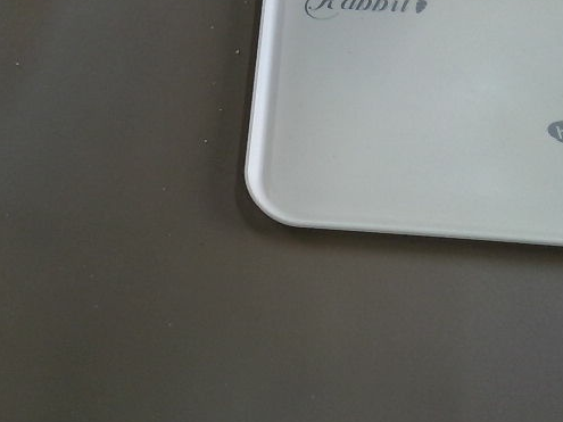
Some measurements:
If you stretched a string from point 181,287 straight to point 557,289, how long would it be (inches)? No need to be exact. It comes to 9 inches.
the depth at point 557,289 (inches)? No need to be exact. 12 inches.
What's the depth of point 510,357 in this frame (inches)? No need to be exact. 12 inches, roughly.
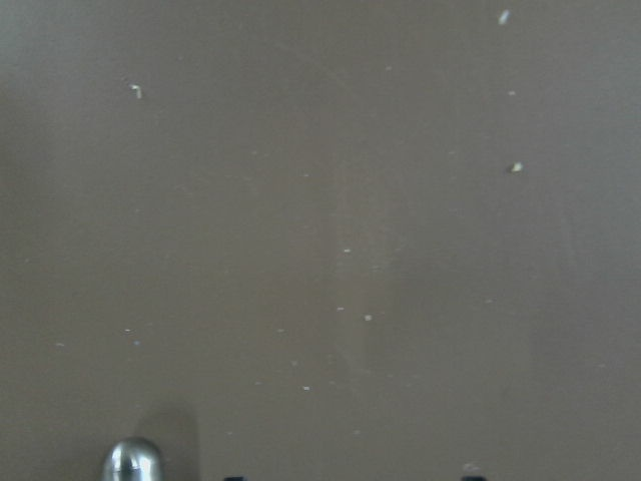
If you stretched a string from point 253,326 straight to point 245,435, how long would it be (inches)? No need to be exact. It comes to 2 inches.
the depth at point 630,78 (inches)? No need to be exact. 8 inches.
What's the depth of point 576,265 in this frame (inches)? No need to be exact. 8 inches, roughly.
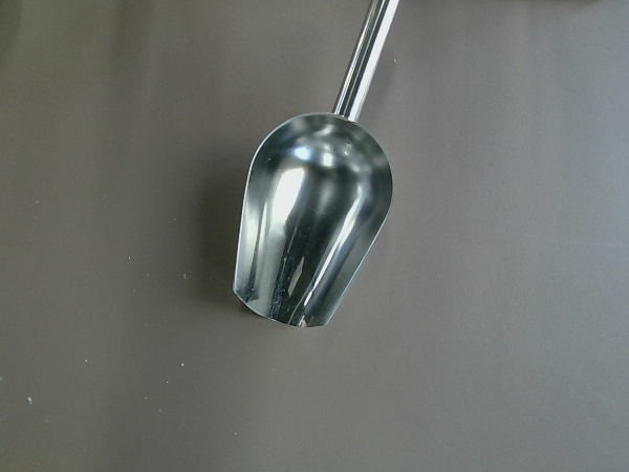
If you stretched a string from point 239,265 straight to point 549,240, how long would it be (inches)? No need to be exact. It comes to 9 inches.
the depth at point 239,265 (inches)? No need to be exact. 13 inches.
What's the depth of point 344,448 in this frame (inches)? No need to be exact. 13 inches, roughly.
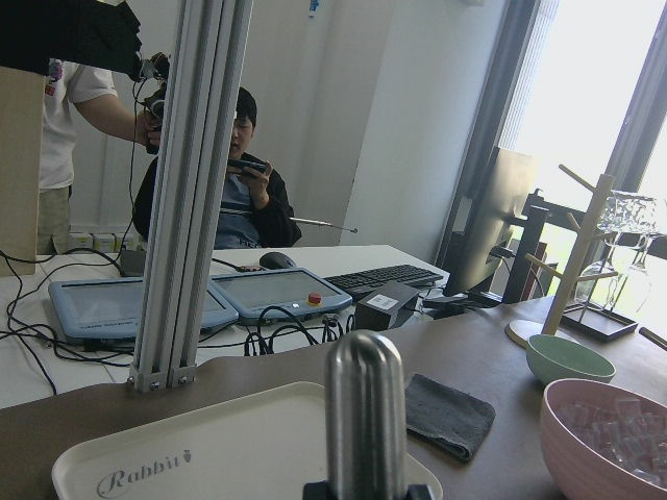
If you stretched a string from point 7,319 straight to point 190,108, how long would it be (inches)? No need to be exact. It comes to 23 inches.
the depth at point 588,424 (inches)? No need to be exact. 22 inches.
What's the depth of point 190,108 in this frame (inches)? No need to be exact. 18 inches, roughly.
